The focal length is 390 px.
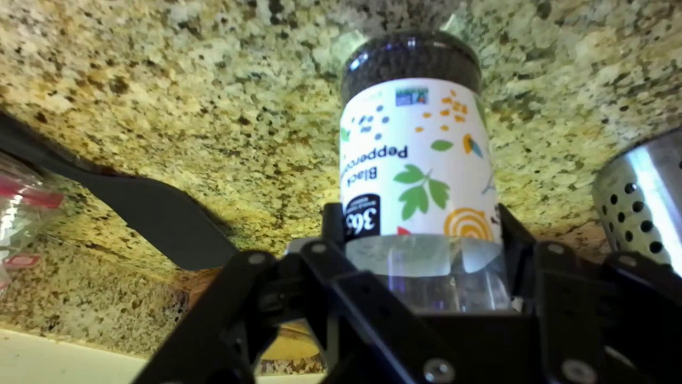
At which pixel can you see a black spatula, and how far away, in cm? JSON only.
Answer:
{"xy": [154, 213], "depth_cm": 38.2}

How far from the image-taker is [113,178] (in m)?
0.336

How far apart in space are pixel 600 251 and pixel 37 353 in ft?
2.104

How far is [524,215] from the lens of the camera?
38.0 cm

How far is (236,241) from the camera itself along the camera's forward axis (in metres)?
0.449

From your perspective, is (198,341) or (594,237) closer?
(198,341)

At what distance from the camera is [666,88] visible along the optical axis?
0.245 metres

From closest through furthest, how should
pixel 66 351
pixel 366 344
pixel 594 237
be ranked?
pixel 366 344 → pixel 594 237 → pixel 66 351

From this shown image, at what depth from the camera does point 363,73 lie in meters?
0.164

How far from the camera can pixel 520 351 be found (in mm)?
84

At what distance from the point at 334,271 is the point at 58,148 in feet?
1.002

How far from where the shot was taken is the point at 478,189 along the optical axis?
138 millimetres

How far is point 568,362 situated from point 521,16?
194 mm

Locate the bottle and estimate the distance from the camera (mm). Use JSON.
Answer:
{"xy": [417, 150], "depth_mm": 139}

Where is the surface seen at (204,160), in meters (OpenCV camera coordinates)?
(-0.114, -0.027, 0.321)

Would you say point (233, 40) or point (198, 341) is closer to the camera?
point (198, 341)

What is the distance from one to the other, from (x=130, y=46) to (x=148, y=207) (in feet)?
0.622

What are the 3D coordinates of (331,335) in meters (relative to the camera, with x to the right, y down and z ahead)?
(-0.003, 0.038, 0.105)

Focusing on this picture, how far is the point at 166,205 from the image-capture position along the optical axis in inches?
14.61
